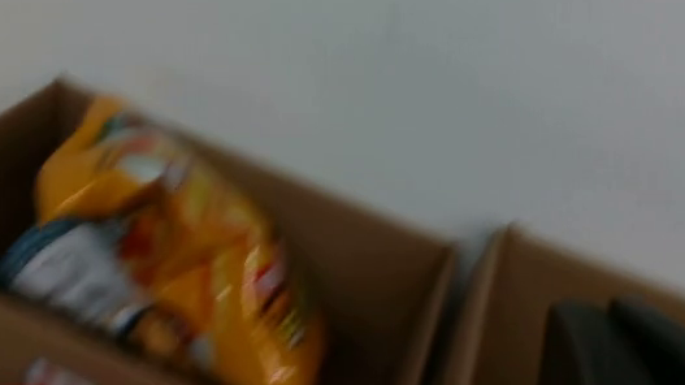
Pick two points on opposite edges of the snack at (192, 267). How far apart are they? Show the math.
True size ≈ 10.7 cm
Edges: (143, 347), (240, 193)
Size in pixels = √((240 - 143)² + (347 - 193)²) = 182 px
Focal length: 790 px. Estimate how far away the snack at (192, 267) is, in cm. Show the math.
Distance from the camera = focal length · true size / size in pixels = 790 · 10.7 / 182 = 46.4 cm
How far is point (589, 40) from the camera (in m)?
0.44
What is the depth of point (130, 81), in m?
0.55
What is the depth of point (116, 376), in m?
0.36
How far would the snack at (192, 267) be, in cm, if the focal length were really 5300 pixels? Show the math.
Distance from the camera = focal length · true size / size in pixels = 5300 · 10.7 / 182 = 311.6 cm
